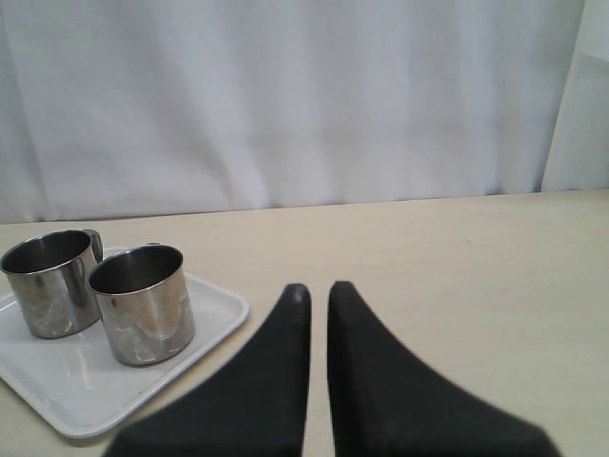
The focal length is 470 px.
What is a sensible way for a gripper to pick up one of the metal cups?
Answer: by its rim or handle
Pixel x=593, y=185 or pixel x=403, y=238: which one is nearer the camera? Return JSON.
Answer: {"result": "pixel x=403, y=238"}
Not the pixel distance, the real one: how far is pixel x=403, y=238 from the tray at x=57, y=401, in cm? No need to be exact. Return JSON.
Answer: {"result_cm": 42}
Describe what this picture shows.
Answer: Two shiny metal cups sit on a white tray at the left of a light wooden table, with dark gripper fingers in the foreground and a pale backdrop behind.
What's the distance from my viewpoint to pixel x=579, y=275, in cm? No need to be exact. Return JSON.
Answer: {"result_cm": 52}
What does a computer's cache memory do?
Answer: It keeps frequently used data close at hand so the computer can reach it faster.
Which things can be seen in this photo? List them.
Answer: metal cups, tray, table, pale backdrop, gripper fingers
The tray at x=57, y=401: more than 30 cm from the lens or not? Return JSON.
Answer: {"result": true}
